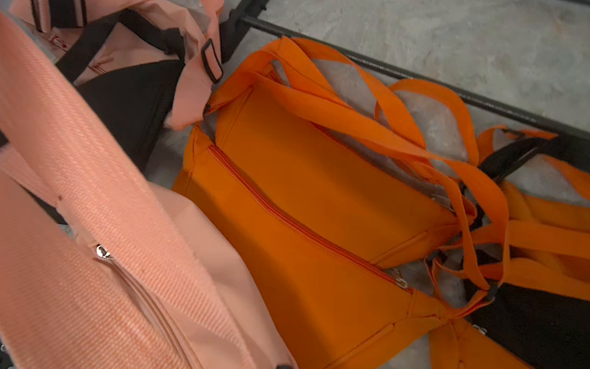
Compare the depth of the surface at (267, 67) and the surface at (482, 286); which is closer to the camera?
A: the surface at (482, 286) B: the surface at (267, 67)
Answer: A
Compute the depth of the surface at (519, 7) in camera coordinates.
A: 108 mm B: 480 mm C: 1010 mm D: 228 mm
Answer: B
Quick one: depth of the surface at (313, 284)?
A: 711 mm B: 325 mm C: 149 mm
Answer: B
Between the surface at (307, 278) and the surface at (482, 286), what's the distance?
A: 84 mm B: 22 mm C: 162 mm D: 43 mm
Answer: C
